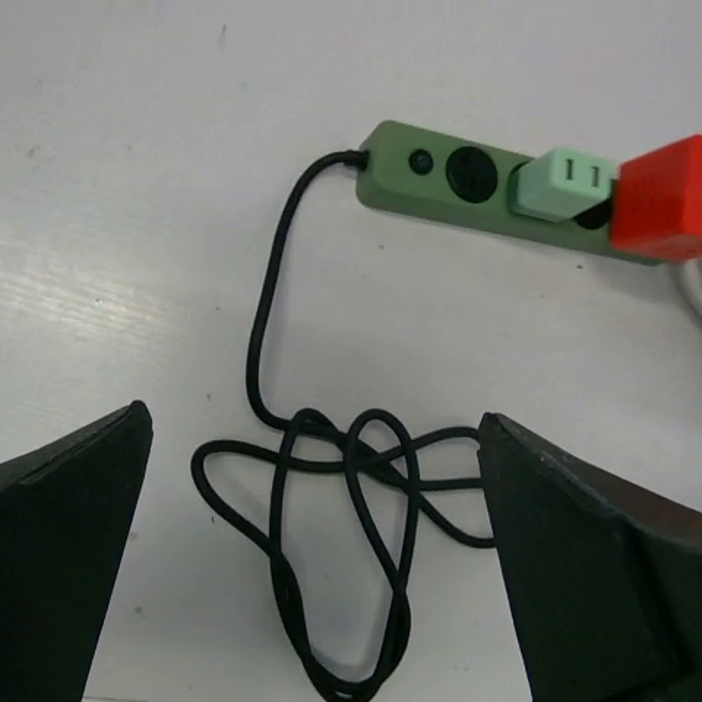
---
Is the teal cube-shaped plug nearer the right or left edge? Right
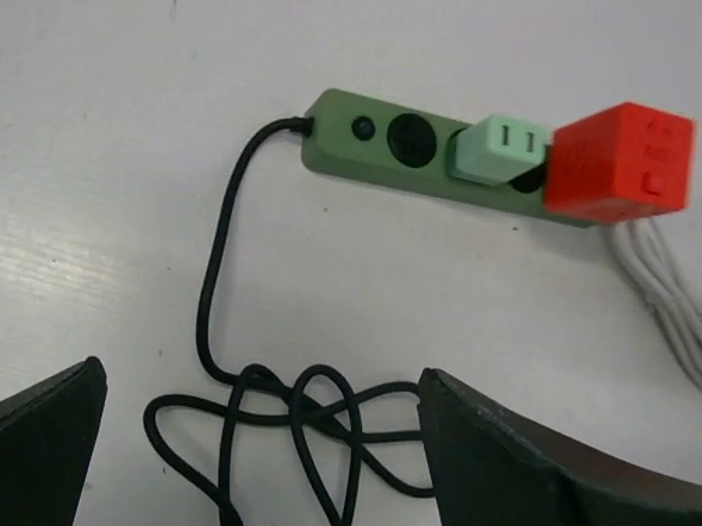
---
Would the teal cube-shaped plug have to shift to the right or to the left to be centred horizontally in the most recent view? Left
